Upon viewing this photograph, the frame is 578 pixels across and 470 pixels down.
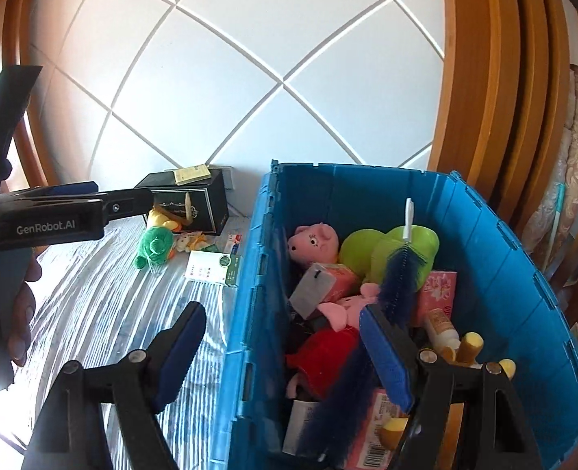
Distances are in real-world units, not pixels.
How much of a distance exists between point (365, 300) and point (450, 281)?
21.6 cm

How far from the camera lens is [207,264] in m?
0.606

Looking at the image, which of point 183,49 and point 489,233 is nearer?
point 489,233

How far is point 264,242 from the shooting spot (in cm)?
27.4

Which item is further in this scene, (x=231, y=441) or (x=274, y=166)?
(x=274, y=166)

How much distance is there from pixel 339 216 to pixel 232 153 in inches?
16.14

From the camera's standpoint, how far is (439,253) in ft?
1.599

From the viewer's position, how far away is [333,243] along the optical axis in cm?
50.3

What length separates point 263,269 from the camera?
242 millimetres

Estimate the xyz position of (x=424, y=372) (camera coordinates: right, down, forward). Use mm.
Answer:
(48, 47, 68)

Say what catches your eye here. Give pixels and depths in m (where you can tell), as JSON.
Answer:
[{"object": "dark blue bottle brush", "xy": [399, 274], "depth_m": 0.333}, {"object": "green plush", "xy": [155, 246], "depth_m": 0.596}, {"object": "blue crate", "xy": [496, 258]}]

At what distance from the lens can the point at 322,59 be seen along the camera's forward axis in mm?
543

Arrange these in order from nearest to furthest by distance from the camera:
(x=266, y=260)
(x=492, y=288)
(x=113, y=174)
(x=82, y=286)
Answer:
1. (x=266, y=260)
2. (x=492, y=288)
3. (x=82, y=286)
4. (x=113, y=174)

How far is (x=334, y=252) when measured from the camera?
0.505m

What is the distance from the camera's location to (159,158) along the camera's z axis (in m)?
0.750

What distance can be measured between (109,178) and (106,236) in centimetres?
23.8

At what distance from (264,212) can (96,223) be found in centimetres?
23.5

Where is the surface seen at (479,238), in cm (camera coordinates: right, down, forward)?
(34.9, 0.4, 36.1)
